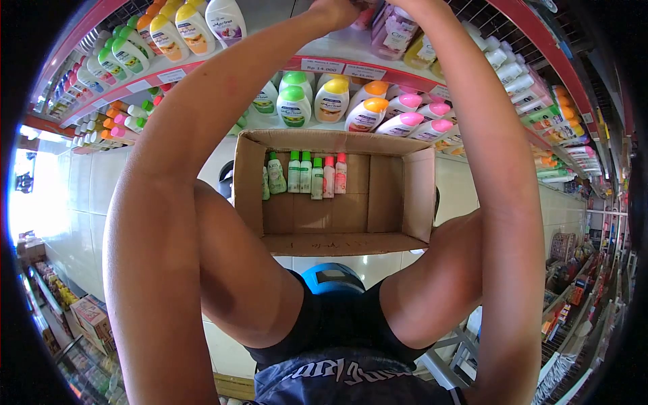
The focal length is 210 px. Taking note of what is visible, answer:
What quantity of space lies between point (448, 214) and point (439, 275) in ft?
1.770

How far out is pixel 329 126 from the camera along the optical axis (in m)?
0.593

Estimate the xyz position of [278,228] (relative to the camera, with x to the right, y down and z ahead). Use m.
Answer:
(-0.163, 0.081, 0.663)

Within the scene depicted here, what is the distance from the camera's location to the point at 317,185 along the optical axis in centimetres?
64.9

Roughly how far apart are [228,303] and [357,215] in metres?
0.554

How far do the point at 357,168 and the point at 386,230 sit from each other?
0.243 meters

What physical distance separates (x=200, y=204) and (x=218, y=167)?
0.527 meters

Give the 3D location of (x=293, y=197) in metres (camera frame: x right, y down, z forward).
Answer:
(-0.113, -0.022, 0.667)

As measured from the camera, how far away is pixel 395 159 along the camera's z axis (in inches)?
27.31

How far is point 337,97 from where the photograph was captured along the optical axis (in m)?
0.397

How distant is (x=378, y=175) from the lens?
0.677 metres

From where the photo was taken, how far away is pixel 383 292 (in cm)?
36.8

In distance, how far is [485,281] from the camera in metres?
0.169

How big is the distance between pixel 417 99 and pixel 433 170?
8.01 inches

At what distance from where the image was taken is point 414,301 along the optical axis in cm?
28.3

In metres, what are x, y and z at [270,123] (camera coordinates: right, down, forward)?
(-0.169, -0.234, 0.557)

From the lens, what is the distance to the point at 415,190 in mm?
572
